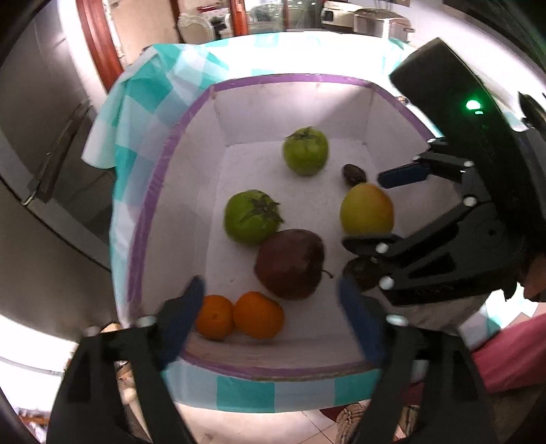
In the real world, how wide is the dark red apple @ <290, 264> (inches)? 2.2 inches
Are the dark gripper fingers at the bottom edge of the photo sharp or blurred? Blurred
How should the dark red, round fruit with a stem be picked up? It should be grasped gently around its sides with light, even pressure to avoid bruising it.
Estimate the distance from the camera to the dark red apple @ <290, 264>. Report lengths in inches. 6.2 inches
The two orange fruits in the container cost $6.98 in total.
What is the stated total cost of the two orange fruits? The stated total cost of the two orange fruits is $6.98.
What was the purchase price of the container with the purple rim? The purchase price of the container cannot be determined from the photo.
